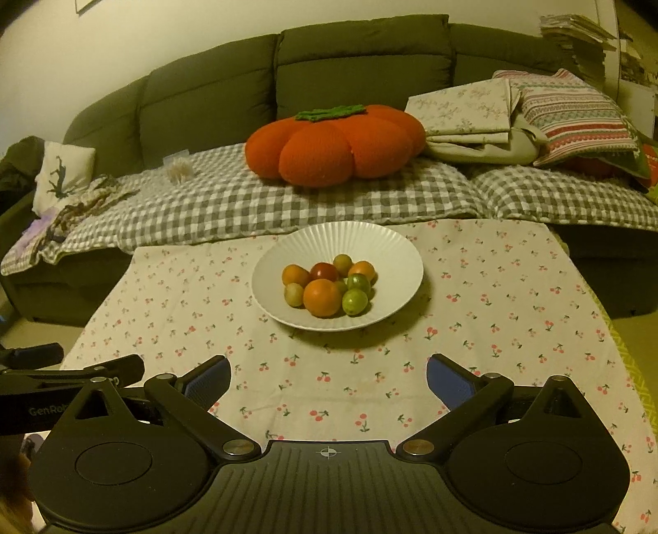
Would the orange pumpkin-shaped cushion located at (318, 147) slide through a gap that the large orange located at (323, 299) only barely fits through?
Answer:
no
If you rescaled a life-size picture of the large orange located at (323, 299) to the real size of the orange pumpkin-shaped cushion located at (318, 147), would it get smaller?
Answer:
no
